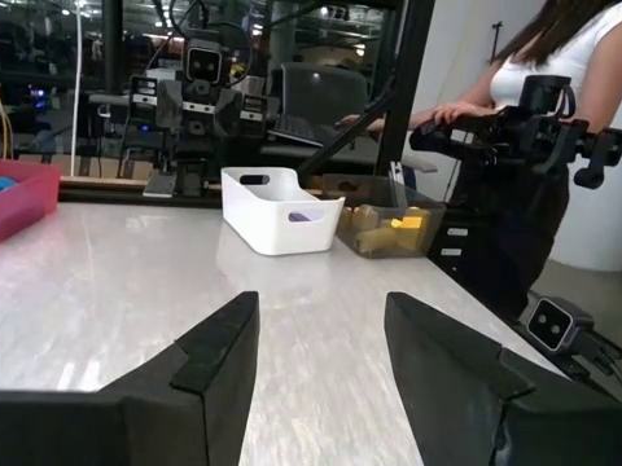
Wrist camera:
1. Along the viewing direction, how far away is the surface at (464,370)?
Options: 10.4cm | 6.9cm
6.9cm
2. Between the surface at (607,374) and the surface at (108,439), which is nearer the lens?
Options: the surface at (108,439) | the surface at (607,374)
the surface at (108,439)
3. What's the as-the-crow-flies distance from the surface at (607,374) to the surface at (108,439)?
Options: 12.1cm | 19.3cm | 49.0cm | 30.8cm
49.0cm
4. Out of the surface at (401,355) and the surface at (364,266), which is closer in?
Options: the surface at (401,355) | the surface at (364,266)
the surface at (401,355)
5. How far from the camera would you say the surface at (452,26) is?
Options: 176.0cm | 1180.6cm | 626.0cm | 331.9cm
331.9cm
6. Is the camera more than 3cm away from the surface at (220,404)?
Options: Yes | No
Yes
